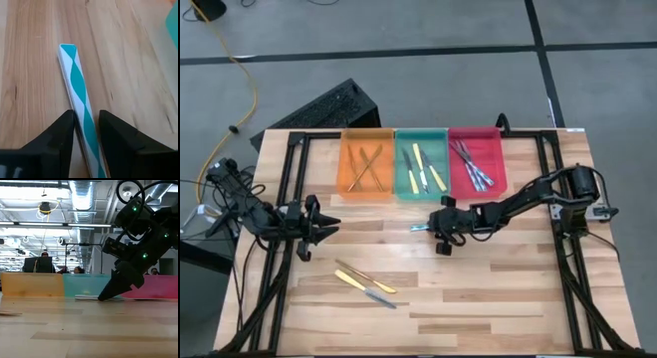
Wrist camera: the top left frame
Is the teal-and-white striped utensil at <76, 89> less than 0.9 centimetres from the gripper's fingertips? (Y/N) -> N
